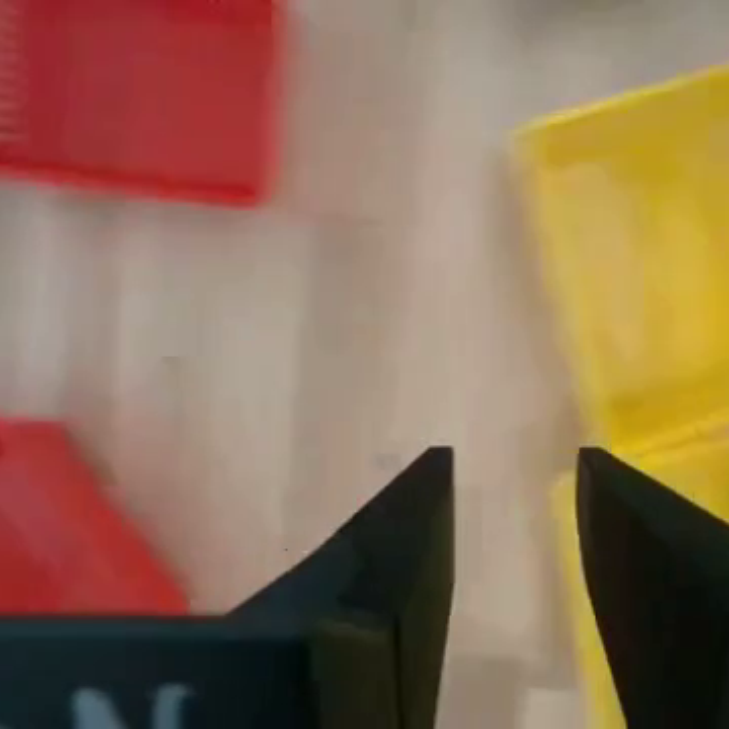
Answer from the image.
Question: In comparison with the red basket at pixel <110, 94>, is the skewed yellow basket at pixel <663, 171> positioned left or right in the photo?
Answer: right

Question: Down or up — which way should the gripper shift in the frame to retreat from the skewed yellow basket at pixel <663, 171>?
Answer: down

